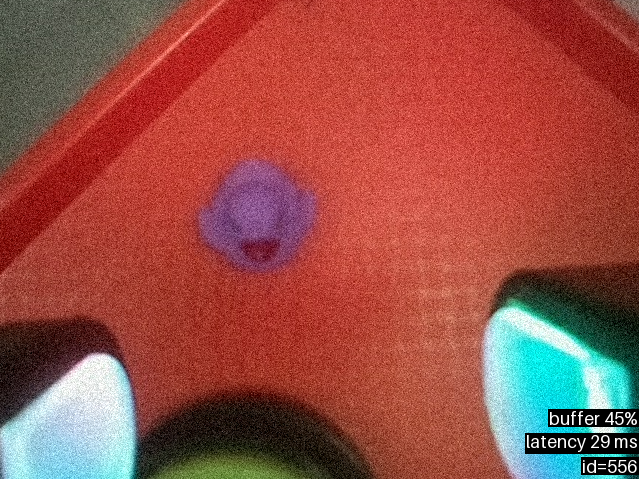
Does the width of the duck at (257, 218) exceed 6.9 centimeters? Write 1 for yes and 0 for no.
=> 0
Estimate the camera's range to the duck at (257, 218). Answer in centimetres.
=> 14.0
